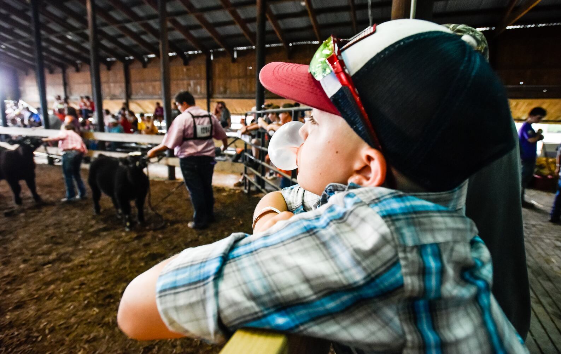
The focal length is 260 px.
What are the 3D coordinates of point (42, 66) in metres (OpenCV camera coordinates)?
(-8.76, -4.06, 9.65)

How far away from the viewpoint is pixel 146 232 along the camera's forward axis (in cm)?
411

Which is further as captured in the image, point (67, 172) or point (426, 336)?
point (67, 172)

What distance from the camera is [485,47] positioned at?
3.09ft

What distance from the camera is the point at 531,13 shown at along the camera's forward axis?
854 cm

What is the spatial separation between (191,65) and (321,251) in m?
16.5

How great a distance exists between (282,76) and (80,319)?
2.90m

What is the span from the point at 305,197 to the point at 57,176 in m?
9.68

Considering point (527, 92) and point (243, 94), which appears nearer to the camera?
point (527, 92)

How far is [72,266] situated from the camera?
3168 mm

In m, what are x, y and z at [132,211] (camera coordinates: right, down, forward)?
(-2.81, 0.65, 4.96)

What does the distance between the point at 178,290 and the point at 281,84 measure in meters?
0.53

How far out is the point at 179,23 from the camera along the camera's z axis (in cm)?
1142

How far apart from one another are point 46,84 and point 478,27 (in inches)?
1037

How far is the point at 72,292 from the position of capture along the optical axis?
8.88 ft

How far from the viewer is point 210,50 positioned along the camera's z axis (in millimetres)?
14086

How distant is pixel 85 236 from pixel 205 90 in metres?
12.2

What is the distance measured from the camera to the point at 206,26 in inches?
429

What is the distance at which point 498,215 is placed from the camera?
0.91 meters

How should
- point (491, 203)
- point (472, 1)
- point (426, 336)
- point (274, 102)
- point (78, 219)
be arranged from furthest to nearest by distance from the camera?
point (274, 102) > point (472, 1) > point (78, 219) > point (491, 203) > point (426, 336)

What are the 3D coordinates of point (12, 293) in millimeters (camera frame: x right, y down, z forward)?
(-2762, 1198, 2701)

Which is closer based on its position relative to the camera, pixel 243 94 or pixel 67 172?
pixel 67 172

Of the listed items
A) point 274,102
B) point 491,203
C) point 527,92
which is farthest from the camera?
point 274,102
